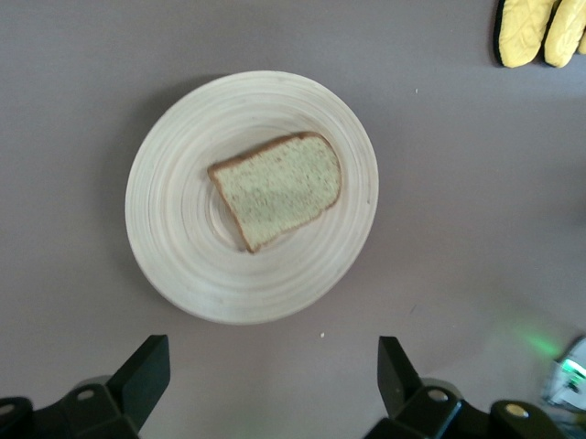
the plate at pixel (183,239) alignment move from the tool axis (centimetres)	left 12.0, up 2.2
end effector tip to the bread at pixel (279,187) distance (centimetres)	27.7
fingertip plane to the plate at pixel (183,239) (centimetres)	24.9
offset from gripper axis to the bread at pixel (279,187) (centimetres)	left 0.9, up 8.2
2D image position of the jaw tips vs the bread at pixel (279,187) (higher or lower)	lower
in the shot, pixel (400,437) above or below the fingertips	below
